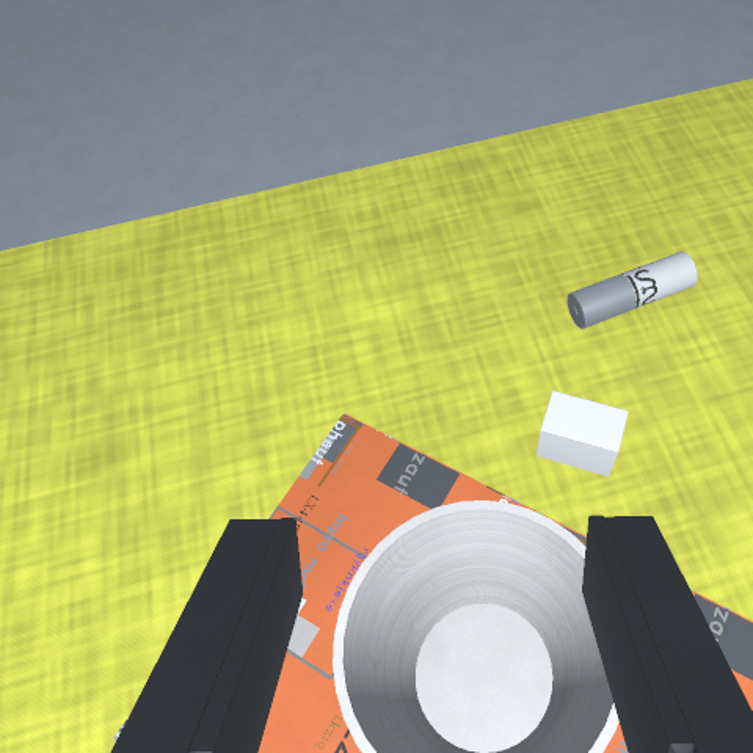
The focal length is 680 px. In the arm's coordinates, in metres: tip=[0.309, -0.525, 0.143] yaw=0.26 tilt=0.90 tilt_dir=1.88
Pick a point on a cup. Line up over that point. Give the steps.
Cup: at (472, 639)
Going straight down, the gripper lands at: (473, 682)
Error right in the picture ≈ -0.001 m
Error up in the picture ≈ 0.017 m
Picture right, in the arm's axes = (cos(yaw), sin(yaw)) = (cos(0.26), sin(0.26)) = (0.966, 0.257)
Picture up, in the arm's axes = (-sin(yaw), cos(yaw)) = (-0.257, 0.966)
Move = error right × picture right + error up × picture up = -0.001 × (0.966, 0.257) + 0.017 × (-0.257, 0.966) = (-0.005, 0.016) m
New position = tip + move = (0.309, -0.525) + (-0.005, 0.016) = (0.304, -0.509) m
Length of the move = √((-0.005)² + 0.016²) = 0.017 m
Already lined up (within 0.02 m)? 0.017 < 0.02, so yes
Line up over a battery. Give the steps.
Battery: at (631, 289)
Going straight down, the gripper lands at: (473, 682)
Error right in the picture ≈ 0.089 m
Error up in the picture ≈ 0.192 m
Picture right, in the arm's axes = (cos(yaw), sin(yaw)) = (cos(0.26), sin(0.26)) = (0.966, 0.257)
Picture up, in the arm's axes = (-sin(yaw), cos(yaw)) = (-0.257, 0.966)
Move = error right × picture right + error up × picture up = 0.089 × (0.966, 0.257) + 0.192 × (-0.257, 0.966) = (0.037, 0.208) m
New position = tip + move = (0.309, -0.525) + (0.037, 0.208) = (0.346, -0.317) m
Length of the move = √(0.037² + 0.208²) = 0.211 m
Already lined up (within 0.02 m)? 0.211 ≥ 0.02, so no
